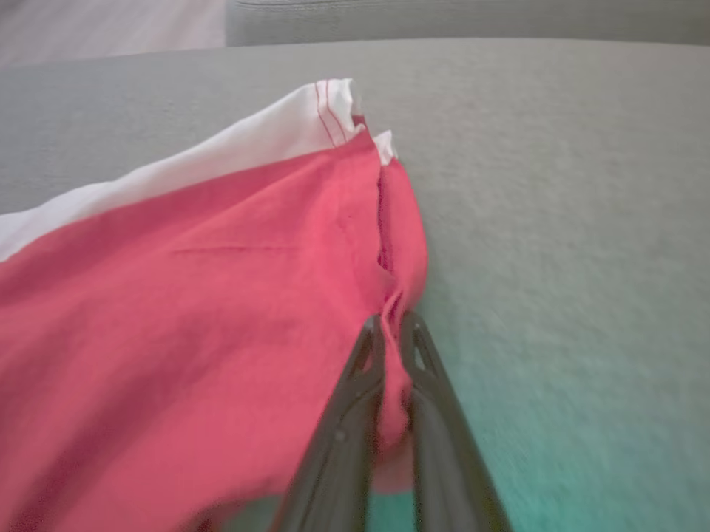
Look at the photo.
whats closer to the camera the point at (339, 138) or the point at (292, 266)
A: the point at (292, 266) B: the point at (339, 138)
A
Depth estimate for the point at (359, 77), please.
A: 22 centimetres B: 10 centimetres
A
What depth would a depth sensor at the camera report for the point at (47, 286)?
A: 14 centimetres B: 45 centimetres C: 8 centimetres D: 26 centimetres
A
